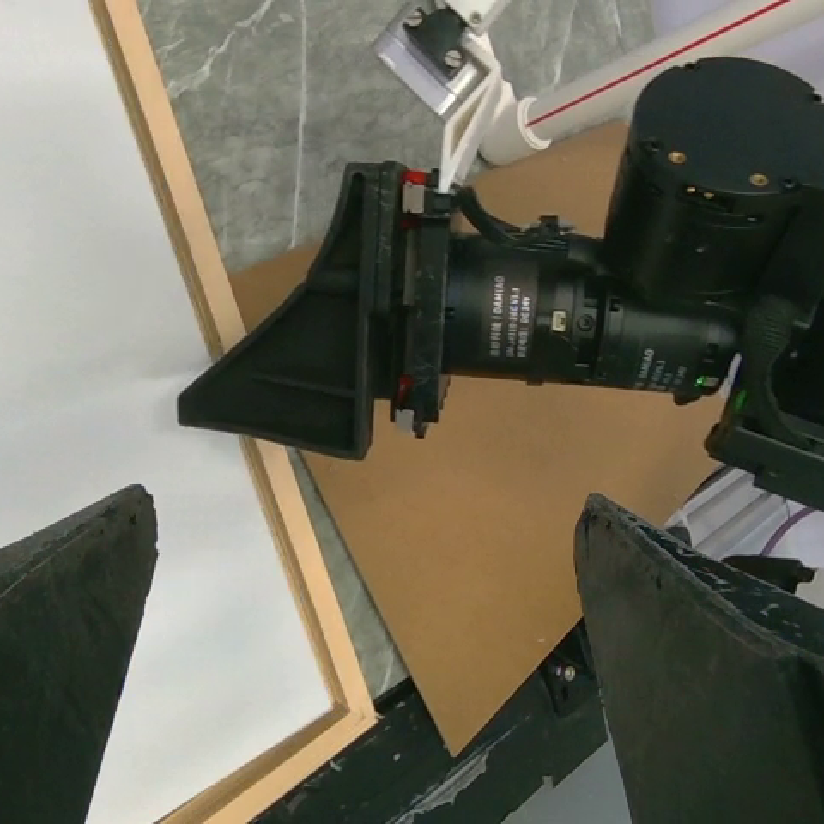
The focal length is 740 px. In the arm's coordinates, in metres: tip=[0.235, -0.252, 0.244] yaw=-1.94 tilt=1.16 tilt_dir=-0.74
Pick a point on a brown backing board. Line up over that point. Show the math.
Brown backing board: pixel (459, 502)
Spot straight below the gripper: (48, 509)
Error right in the picture ≈ 0.236 m
Error up in the picture ≈ 0.010 m
Picture right, in the arm's axes = (cos(yaw), sin(yaw)) = (cos(-1.94), sin(-1.94)) = (-0.361, -0.933)
Picture up, in the arm's axes = (-sin(yaw), cos(yaw)) = (0.933, -0.361)
Move = error right × picture right + error up × picture up = 0.236 × (-0.361, -0.933) + 0.010 × (0.933, -0.361) = (-0.076, -0.224) m
Target = tip + move = (0.235, -0.252) + (-0.076, -0.224) = (0.159, -0.476) m
Length of the move = √((-0.076)² + (-0.224)²) = 0.237 m
Lined up to begin with (within 0.02 m)? 0.237 ≥ 0.02, so no
